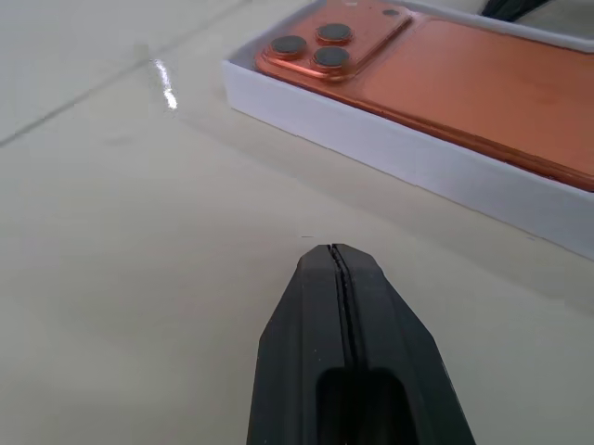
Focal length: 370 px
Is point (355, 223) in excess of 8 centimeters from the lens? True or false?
true
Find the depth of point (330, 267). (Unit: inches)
3.0 inches
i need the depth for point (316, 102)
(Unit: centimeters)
13.0 centimeters
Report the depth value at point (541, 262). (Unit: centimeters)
10.9 centimeters
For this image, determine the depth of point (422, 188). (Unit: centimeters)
12.6 centimeters
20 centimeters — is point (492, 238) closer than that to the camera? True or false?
true
